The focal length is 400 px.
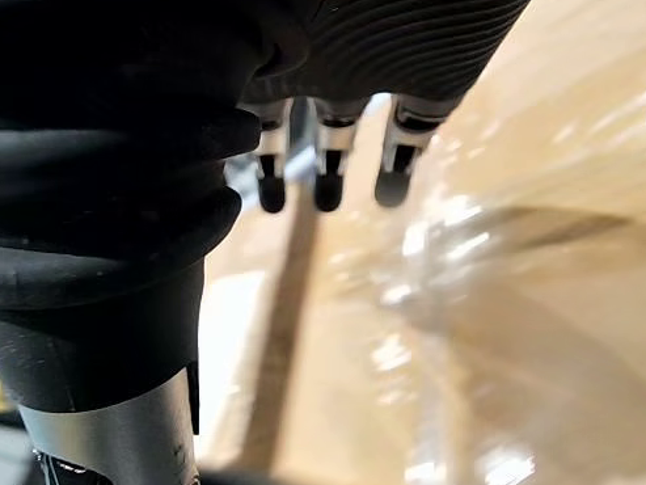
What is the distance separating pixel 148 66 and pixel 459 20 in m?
0.056

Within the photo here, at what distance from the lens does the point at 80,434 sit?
0.062 metres

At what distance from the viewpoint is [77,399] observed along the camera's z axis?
0.194 feet

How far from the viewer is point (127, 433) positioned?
66 millimetres

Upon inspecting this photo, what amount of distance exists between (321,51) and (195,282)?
5.3 centimetres

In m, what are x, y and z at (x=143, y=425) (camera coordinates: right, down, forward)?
(-0.032, 0.033, 0.067)

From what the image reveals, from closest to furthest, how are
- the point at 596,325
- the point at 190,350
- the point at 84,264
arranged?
1. the point at 84,264
2. the point at 190,350
3. the point at 596,325

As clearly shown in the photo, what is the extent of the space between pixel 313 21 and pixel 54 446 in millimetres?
86

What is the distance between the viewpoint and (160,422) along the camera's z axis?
0.070 m

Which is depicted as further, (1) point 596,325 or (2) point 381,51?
(1) point 596,325

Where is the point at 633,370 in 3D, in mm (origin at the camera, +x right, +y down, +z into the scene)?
(109, 45, 153)

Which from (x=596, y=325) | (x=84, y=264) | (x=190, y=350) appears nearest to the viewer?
(x=84, y=264)

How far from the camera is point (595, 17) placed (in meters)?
0.223

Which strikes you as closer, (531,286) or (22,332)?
(22,332)

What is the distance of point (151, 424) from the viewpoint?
68 millimetres

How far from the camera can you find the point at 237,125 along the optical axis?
0.206ft

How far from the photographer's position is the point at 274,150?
140 millimetres

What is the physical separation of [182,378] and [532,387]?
148mm

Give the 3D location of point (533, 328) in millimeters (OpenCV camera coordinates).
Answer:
(87, 36, 177)

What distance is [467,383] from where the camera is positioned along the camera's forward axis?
18.2cm

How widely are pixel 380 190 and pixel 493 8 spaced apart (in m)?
0.080

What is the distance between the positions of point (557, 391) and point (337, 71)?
0.481ft
